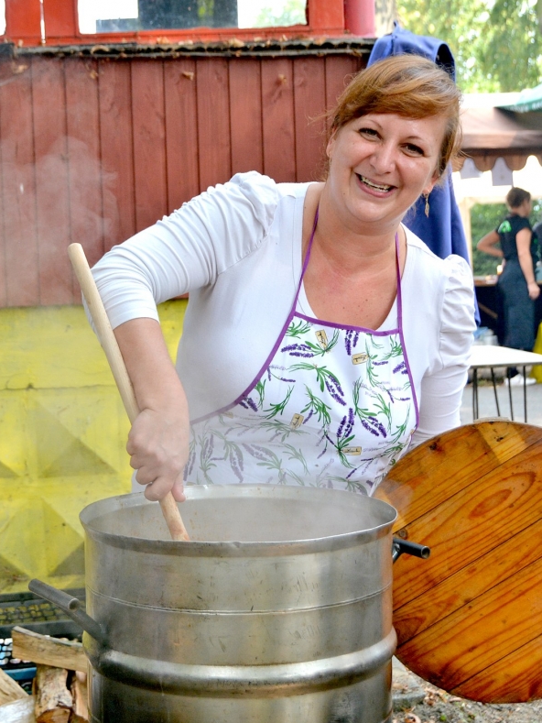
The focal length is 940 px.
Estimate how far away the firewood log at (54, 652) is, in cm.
347.7
